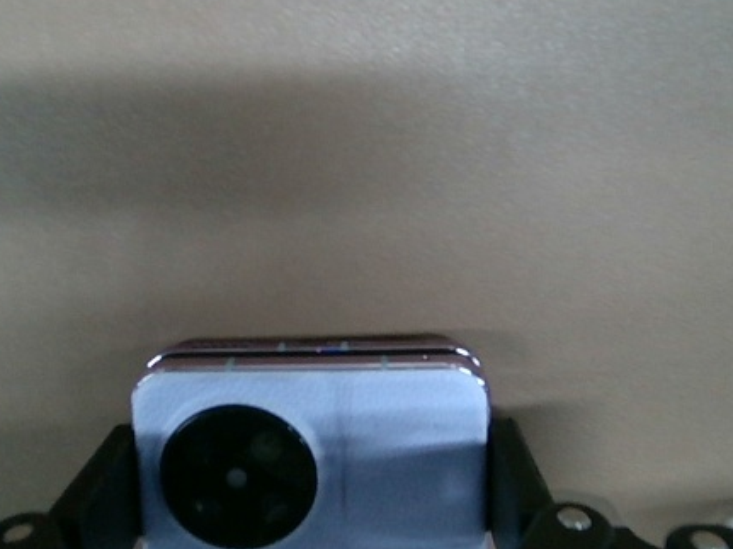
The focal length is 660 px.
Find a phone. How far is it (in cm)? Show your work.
Location: (312, 466)
Opposite edges: (139, 476), (485, 468)
Apparent size = √((485 − 139)² + (476 − 468)²) = 346 px
Actual size ≈ 7.0 cm
Distance from the camera = focal length × actual size ÷ apparent size = 660 × 7.0 ÷ 346 = 13.4 cm
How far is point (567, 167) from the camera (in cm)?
14.7
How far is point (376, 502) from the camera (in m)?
0.134
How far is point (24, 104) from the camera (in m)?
0.139
